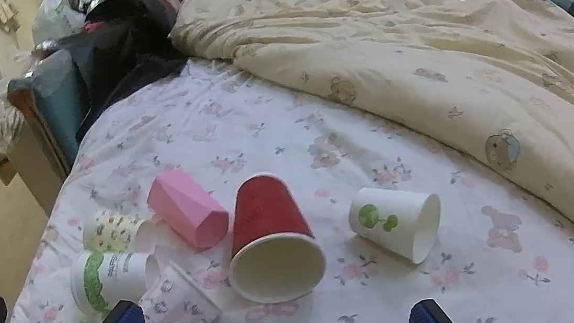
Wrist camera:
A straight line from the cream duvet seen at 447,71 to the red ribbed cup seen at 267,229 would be 0.419m long.
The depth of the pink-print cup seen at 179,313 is 0.251m.
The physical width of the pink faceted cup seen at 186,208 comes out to 0.062m.
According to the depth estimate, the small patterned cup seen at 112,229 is 0.330m from the camera.
